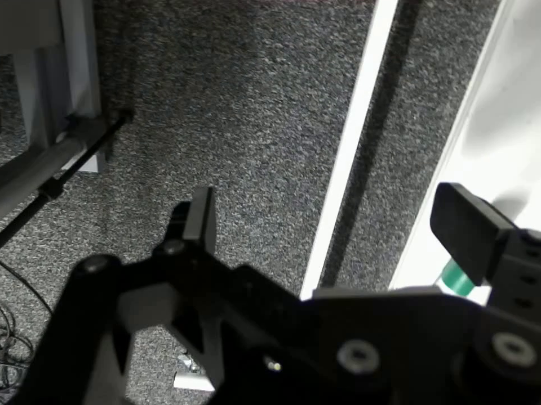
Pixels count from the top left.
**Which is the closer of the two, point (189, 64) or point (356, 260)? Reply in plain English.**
Out of point (189, 64) and point (356, 260), closest to the camera is point (189, 64).

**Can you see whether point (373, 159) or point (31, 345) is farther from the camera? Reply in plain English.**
Given point (373, 159) and point (31, 345), the farther one from the lens is point (31, 345).

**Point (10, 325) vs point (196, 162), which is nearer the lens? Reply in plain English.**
Depth-wise, of point (10, 325) and point (196, 162), the nearer is point (196, 162).

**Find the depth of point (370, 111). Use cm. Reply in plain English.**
From the look of it, point (370, 111) is 84 cm from the camera.

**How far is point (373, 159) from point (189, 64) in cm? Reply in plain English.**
Measured in 3D, the distance from point (373, 159) to point (189, 64) is 46 cm.

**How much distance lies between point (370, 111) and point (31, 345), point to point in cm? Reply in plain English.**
The real-world distance between point (370, 111) and point (31, 345) is approximately 117 cm.

